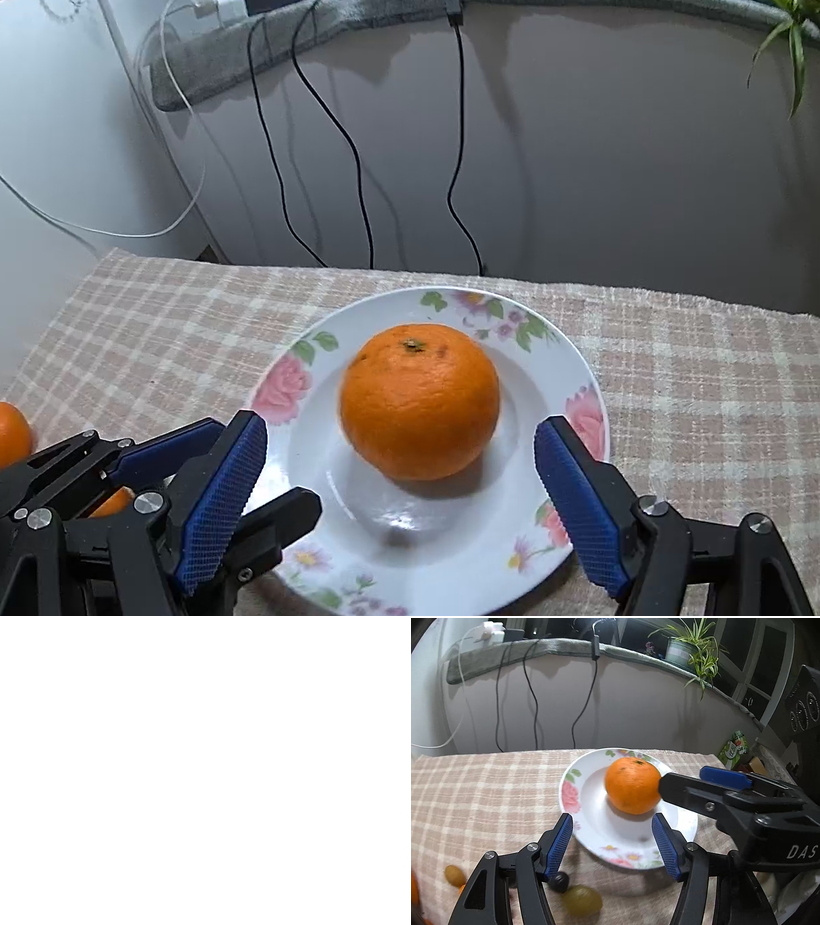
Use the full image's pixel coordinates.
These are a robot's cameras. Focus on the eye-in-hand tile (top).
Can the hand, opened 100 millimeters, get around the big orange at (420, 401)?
Yep.
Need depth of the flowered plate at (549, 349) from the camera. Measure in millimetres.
200
